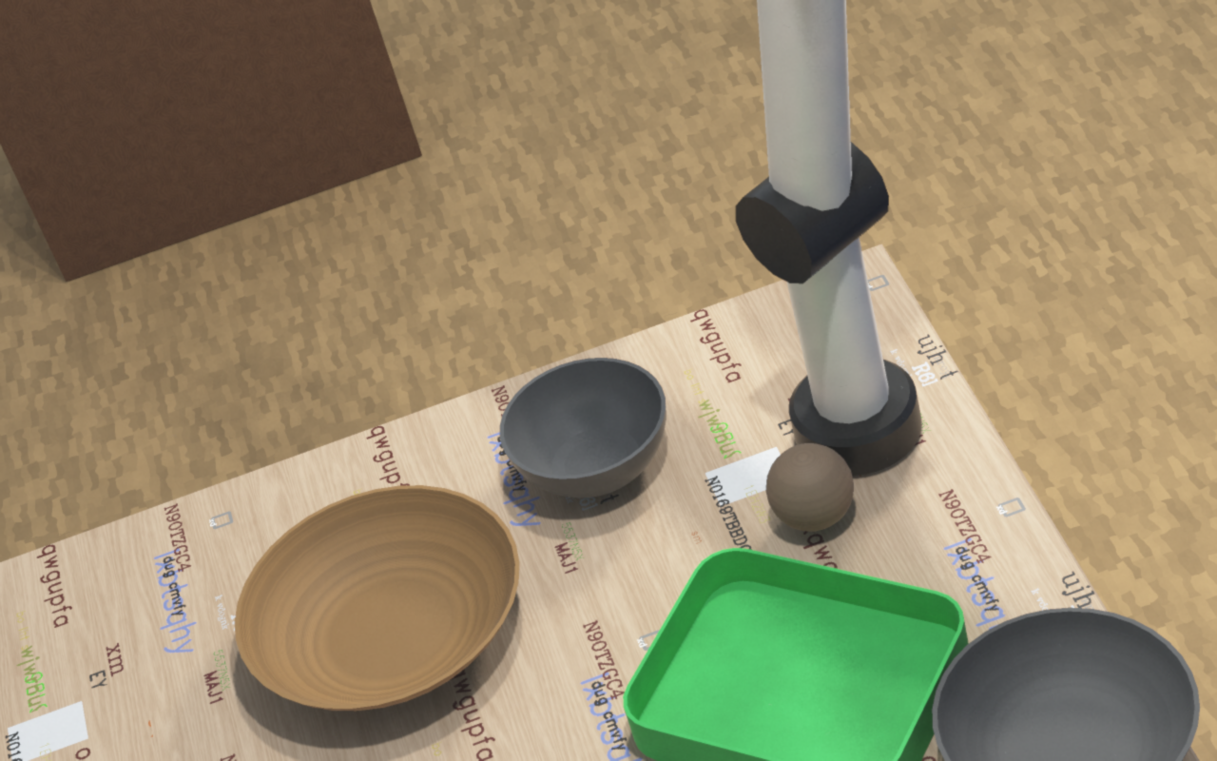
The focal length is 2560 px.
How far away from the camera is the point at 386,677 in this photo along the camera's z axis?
165.0cm

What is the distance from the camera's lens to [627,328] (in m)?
3.089

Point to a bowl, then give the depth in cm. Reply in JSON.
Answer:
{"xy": [377, 597], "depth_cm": 170.3}

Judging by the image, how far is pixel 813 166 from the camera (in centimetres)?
152.7

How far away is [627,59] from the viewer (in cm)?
348.9

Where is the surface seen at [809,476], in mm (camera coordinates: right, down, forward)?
(128, 61, 1630)

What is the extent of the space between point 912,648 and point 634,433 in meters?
0.281

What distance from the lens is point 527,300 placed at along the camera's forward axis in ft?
10.394

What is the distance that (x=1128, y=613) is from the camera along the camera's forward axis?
8.558 ft

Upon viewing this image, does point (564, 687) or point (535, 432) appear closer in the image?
point (564, 687)

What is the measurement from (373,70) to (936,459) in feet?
5.810

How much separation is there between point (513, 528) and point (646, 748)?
230 mm

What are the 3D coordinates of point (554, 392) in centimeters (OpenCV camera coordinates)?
(-3.7, 0.8, 177.1)

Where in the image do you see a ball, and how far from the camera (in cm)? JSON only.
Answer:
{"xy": [809, 487], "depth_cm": 162.9}

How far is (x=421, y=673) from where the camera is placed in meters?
1.645

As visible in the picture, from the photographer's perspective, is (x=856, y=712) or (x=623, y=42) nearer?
(x=856, y=712)

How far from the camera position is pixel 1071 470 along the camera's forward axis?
2767mm

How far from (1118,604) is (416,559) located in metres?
1.117
